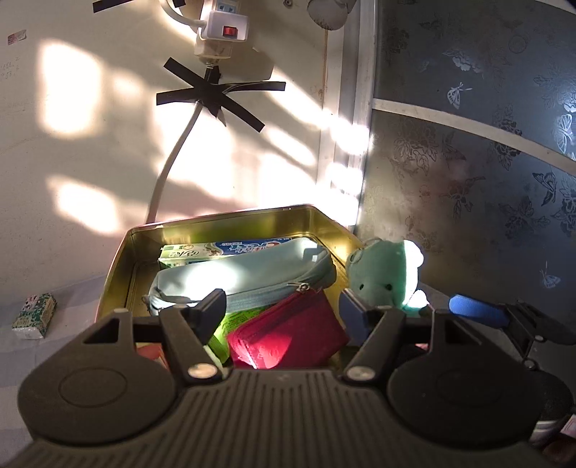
[request] Find the distance between the spot at (333,346) and the camera. In inches, please.
[reply] 7.9 inches
[request] 9 inches — is the spot at (443,213) closer than that to the camera? True or false?
[reply] false
[request] distance from camera to the spot at (134,299) (inches)?
[reply] 12.2 inches
[request] Tell me how far into the scene the spot at (113,287) sits, measured from the camera. In inches, please.
[reply] 10.1 inches
[request] How far from the camera would you say the spot at (386,314) is (inches)?
[reply] 3.7 inches
[request] If I'm looking through this camera, how far away is the spot at (306,21) (inches)?
[reply] 15.9 inches
